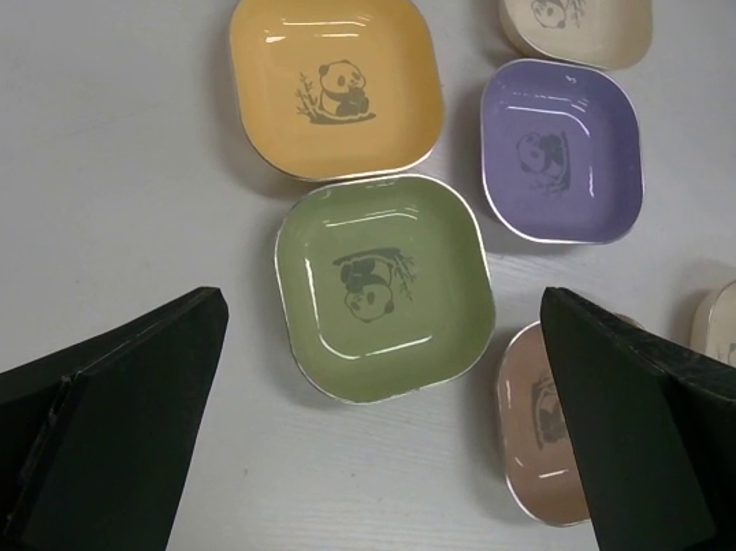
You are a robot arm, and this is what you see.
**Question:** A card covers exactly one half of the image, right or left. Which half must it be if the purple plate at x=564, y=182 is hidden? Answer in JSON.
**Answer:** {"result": "right"}

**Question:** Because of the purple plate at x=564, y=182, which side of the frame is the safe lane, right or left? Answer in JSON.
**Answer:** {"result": "left"}

